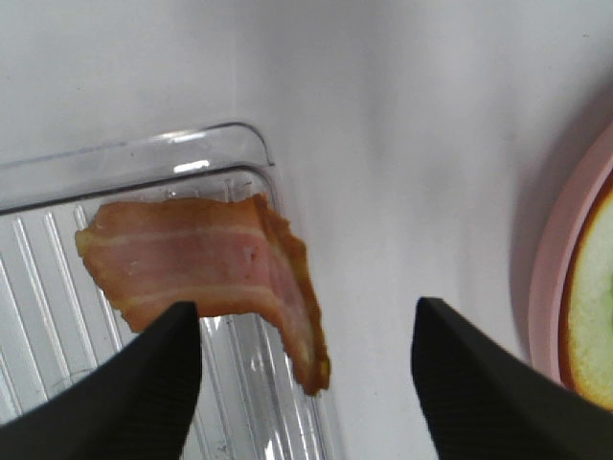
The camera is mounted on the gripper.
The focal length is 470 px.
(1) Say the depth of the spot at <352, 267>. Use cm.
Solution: 19.7 centimeters.
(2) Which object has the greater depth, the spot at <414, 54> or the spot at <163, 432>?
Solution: The spot at <414, 54>.
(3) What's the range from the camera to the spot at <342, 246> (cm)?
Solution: 19.4 centimeters.
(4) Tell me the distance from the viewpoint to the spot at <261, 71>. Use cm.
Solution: 17.9 centimeters.
